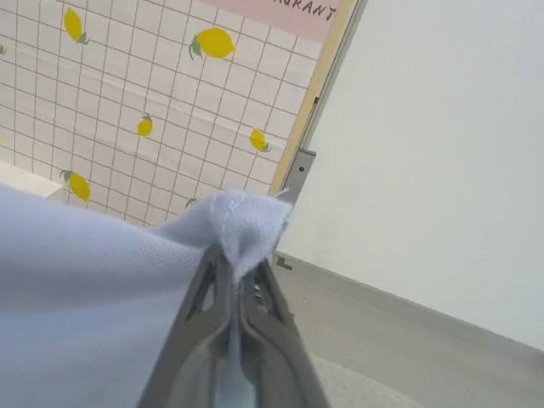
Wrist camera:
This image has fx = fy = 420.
1. How big is the depth gap between the spot at 505,208 and the spot at 508,39 in inches? Round it. Digits only.
6
2. Depth estimate for the plain white wall at 524,127, please. I need it in inches. Round it. Digits only.
36
3. Pick the nearer of the spot at 450,215 and the spot at 520,19.
spot at 520,19
4. Depth of the spot at 3,41 from the viewer in inches? Round it. Digits only.
32
5. How much distance lies between the plain white wall at 524,127 and the spot at 3,41, point to point in inches? Round it. Digits only.
42
6. How distant is the spot at 505,208 from the spot at 450,215 in inches? Round it. Digits only.
4
7. From this vantage point, how far off is the spot at 303,165 in inches? Round it. Digits only.
39
